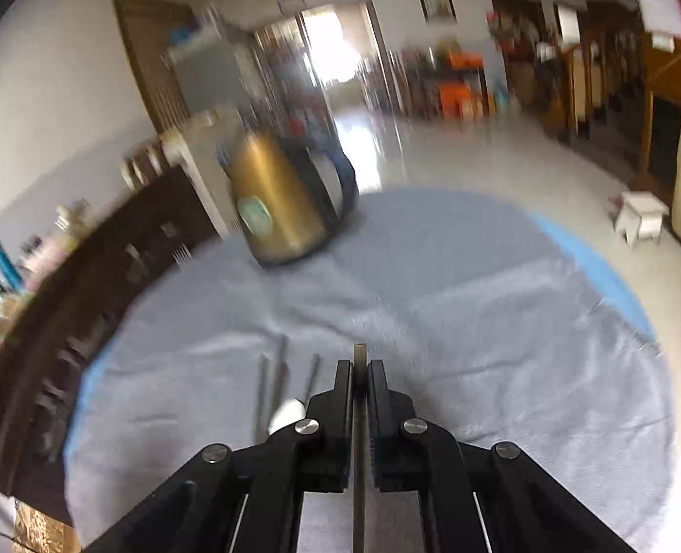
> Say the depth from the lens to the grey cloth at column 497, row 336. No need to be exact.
That's 27 cm.
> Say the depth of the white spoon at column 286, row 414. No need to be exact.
That's 26 cm.
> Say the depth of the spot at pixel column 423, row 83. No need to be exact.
That's 311 cm.
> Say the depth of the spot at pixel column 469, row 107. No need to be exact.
That's 317 cm.
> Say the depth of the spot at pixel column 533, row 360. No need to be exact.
That's 23 cm.
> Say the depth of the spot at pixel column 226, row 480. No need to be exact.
That's 5 cm.
